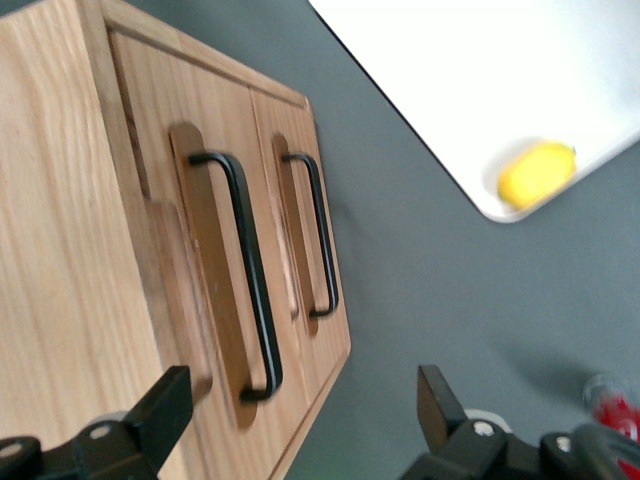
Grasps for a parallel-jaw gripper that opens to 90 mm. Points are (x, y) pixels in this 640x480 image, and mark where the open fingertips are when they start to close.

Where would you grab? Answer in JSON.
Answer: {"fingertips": [[512, 148], [553, 199]]}

